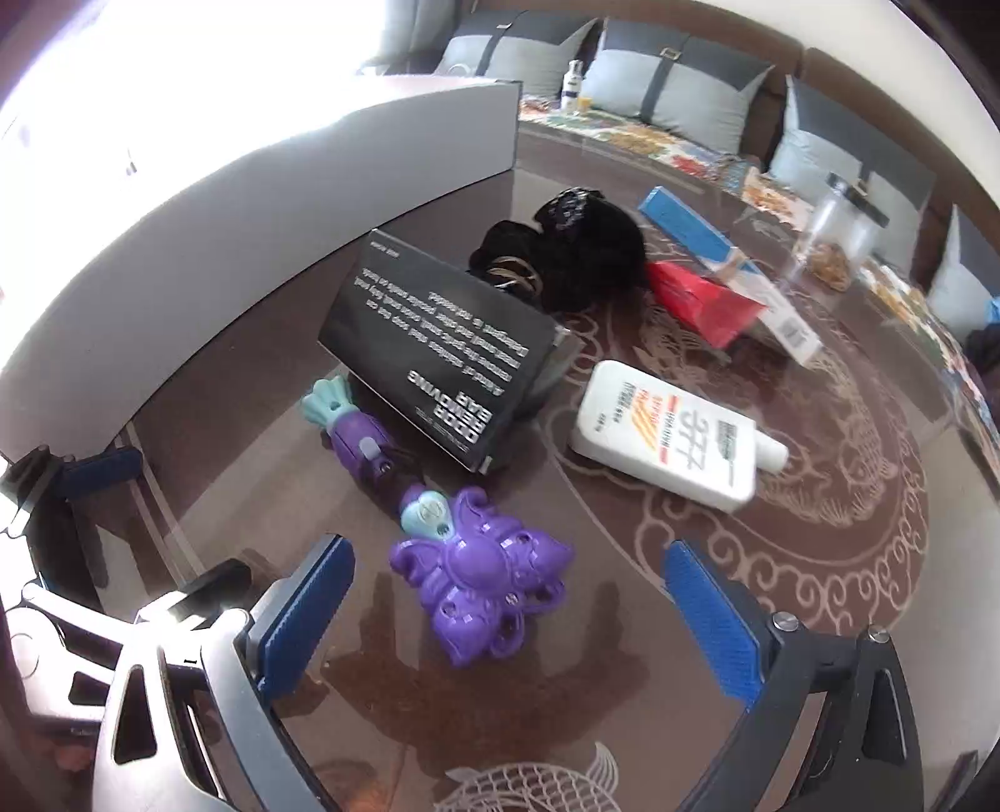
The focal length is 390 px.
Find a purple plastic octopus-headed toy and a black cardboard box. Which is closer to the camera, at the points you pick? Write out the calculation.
Purple plastic octopus-headed toy: pixel (482, 581), depth: about 11.3 cm
Black cardboard box: pixel (438, 350), depth: about 13.4 cm
Comparison: 11.3 < 13.4
Closer to the camera: purple plastic octopus-headed toy
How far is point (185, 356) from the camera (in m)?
0.175
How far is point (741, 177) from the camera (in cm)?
66.3
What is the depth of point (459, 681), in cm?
11.4
